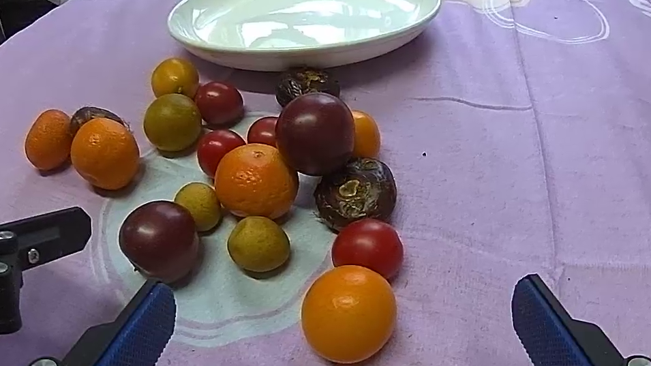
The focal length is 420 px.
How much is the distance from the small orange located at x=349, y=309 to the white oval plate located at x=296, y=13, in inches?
13.2
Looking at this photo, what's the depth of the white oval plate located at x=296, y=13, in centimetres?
40.7
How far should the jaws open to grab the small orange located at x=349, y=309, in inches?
1.4
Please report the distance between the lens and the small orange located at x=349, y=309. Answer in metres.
0.145
